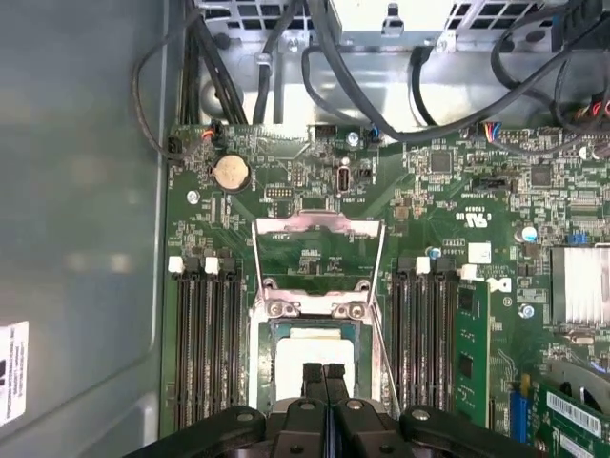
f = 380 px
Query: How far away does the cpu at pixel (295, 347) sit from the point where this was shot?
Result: 211mm
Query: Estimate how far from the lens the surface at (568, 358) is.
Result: 212mm
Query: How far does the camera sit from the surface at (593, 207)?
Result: 216mm
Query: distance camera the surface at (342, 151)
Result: 224mm
